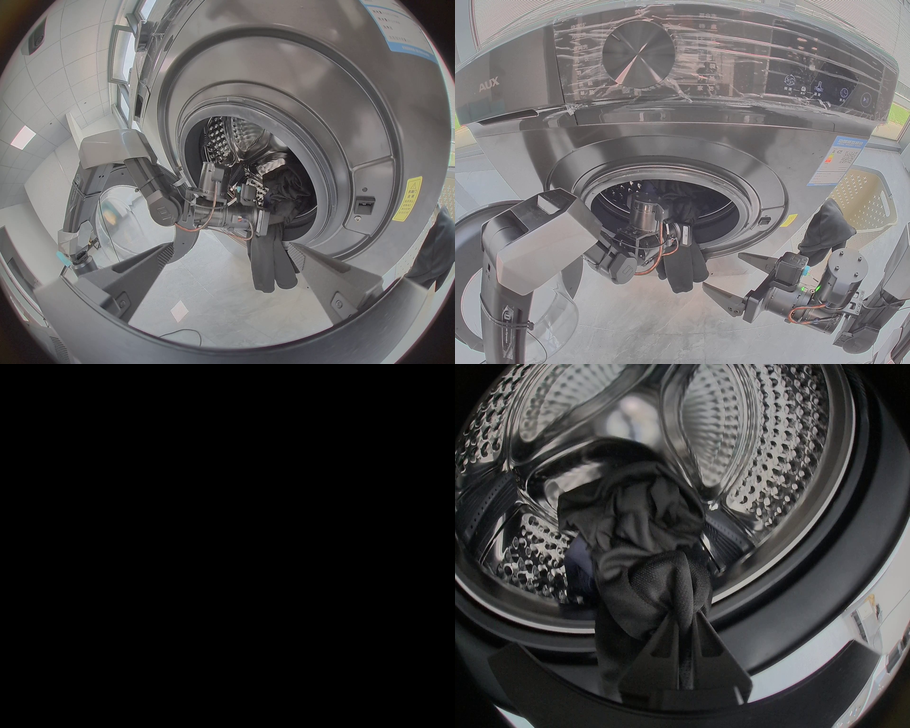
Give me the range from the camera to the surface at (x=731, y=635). 0.087 metres
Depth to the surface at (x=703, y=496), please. 0.292 metres
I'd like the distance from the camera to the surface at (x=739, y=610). 0.097 metres
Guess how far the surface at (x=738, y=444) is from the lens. 0.218 metres
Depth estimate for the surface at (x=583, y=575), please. 0.132 metres
